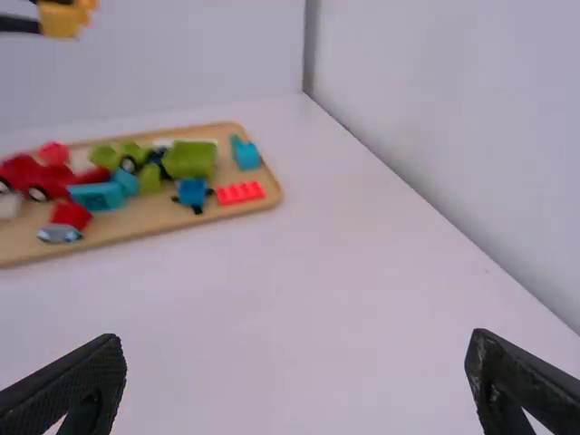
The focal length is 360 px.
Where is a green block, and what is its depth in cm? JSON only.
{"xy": [191, 160], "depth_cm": 52.2}
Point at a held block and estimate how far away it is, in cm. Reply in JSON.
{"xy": [62, 20], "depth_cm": 27.0}
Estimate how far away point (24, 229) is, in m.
0.440
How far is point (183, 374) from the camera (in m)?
0.309
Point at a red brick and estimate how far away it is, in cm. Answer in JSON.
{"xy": [240, 192], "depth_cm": 49.6}
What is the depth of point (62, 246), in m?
0.416
